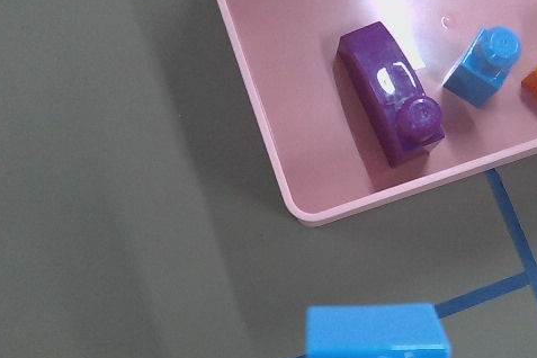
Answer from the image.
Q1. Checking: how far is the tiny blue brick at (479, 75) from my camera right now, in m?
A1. Around 0.344 metres

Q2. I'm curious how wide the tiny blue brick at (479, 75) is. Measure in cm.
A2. Around 3.1 centimetres

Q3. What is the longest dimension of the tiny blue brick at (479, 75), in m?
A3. Around 0.057 metres

